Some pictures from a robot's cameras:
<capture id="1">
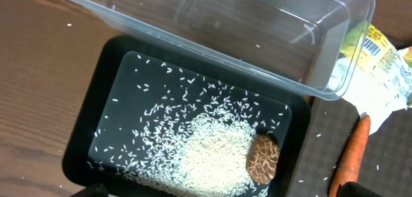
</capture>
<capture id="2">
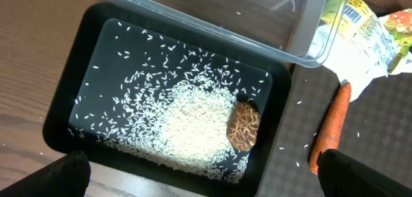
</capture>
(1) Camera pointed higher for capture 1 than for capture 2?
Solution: Yes.
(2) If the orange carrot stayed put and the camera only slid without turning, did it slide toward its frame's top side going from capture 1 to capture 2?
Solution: No.
